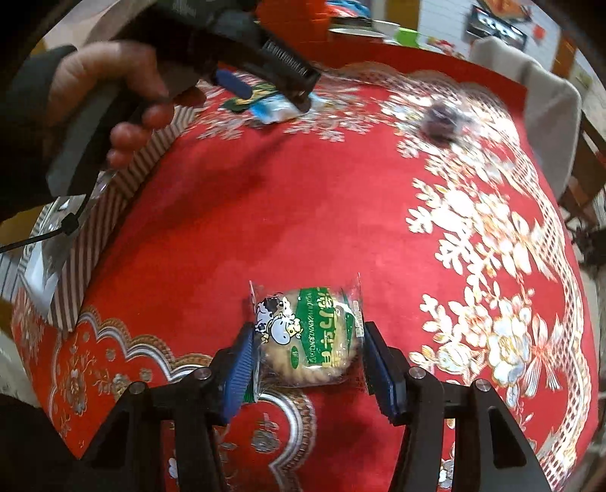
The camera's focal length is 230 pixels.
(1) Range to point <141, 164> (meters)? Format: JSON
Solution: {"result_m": 0.186}
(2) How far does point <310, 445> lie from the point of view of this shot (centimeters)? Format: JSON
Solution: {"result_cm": 10.3}
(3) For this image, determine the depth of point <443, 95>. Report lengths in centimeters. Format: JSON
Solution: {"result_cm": 23.3}
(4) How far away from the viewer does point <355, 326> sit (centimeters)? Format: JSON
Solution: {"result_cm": 10.8}
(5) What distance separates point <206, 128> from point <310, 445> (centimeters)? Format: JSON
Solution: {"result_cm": 32.2}
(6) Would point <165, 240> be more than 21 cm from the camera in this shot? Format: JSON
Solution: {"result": false}
